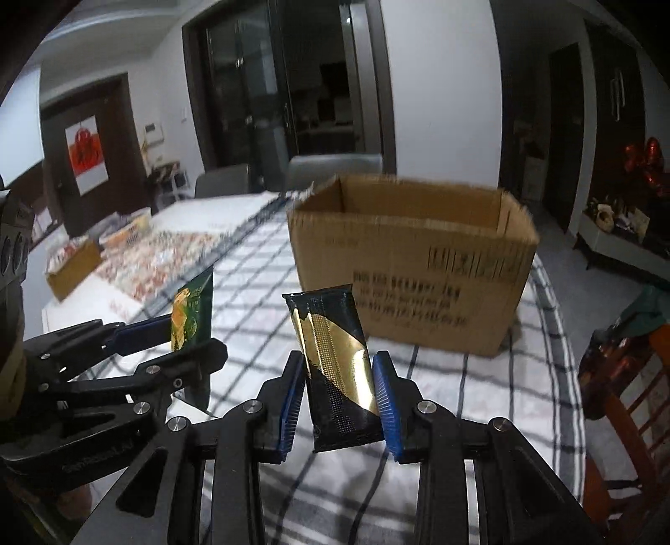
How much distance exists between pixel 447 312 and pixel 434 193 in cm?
16.2

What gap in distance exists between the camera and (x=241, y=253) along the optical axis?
0.518 m

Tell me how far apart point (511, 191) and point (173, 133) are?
3.886 metres

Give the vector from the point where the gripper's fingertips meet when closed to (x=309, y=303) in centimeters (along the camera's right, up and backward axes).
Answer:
(-1.7, 2.9, -0.8)

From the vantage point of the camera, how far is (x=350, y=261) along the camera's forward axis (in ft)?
0.795

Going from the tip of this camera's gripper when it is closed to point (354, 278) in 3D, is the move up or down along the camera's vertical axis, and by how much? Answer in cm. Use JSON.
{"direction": "up", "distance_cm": 4.7}

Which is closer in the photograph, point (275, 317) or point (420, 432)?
point (420, 432)

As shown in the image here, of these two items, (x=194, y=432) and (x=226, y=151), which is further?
(x=226, y=151)

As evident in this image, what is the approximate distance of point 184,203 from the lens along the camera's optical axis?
1.016m

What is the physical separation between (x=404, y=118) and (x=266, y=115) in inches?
38.52

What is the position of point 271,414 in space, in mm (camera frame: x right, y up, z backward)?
(-23, -42, -78)

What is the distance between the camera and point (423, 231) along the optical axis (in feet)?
0.637

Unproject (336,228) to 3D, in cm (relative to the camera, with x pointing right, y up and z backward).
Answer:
(-0.2, 5.3, -22.4)

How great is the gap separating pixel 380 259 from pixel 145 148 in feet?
8.557

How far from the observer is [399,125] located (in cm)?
117.2

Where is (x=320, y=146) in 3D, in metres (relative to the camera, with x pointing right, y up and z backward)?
(-0.265, 1.987, -3.227)

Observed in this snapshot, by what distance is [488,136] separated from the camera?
1.014 m

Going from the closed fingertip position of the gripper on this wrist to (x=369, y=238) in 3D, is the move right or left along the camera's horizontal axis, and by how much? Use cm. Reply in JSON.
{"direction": "right", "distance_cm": 2.5}

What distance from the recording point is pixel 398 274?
0.754ft

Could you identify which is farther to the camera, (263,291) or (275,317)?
(263,291)

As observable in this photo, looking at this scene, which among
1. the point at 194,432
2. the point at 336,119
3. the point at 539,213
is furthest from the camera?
the point at 336,119

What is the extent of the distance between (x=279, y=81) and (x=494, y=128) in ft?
4.421

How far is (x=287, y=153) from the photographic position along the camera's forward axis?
163.1cm

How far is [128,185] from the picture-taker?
1.589 metres

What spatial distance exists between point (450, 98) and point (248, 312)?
137.1 cm

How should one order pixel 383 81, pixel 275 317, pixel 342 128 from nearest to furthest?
pixel 275 317 < pixel 383 81 < pixel 342 128

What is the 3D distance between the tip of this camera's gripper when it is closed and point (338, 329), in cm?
1.6
